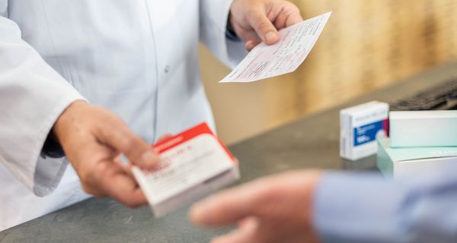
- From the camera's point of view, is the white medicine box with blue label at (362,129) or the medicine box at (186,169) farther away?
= white medicine box with blue label
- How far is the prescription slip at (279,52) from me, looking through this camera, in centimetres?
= 102.6
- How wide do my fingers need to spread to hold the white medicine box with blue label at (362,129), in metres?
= 0.067
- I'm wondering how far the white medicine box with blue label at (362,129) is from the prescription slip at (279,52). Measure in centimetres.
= 16.5
